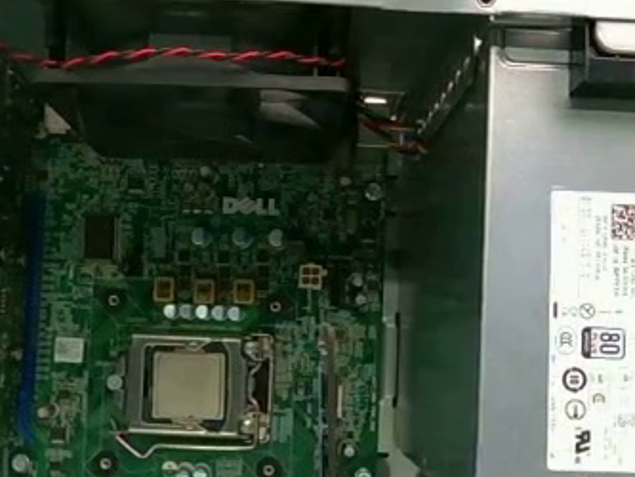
**Depth to the square metal CPU socket at <187, 386>, please. [centimeters] Round it. Format: JSON**
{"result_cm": 34}

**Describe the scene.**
The inside of a computer case is seen from above, with a green circuit board holding a processor in a metal socket. A black fan with a twisted red and black wire sits at the top. On the right is a grey metal box with a white label.

**Estimate how far from the lens the grey boxy power supply at <618, 331> is. [centimeters] Round it. Format: JSON**
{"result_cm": 21}

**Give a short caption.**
Inside an open Dell computer

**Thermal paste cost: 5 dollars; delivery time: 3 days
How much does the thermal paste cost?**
The thermal paste costs 5 dollars.

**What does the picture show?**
It shows the inside of an open desktop computer, with its green motherboard, a black fan and a grey power supply.

**Depth reading at the point at <456, 437> in centimeters? Round it. Format: JSON**
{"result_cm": 23}

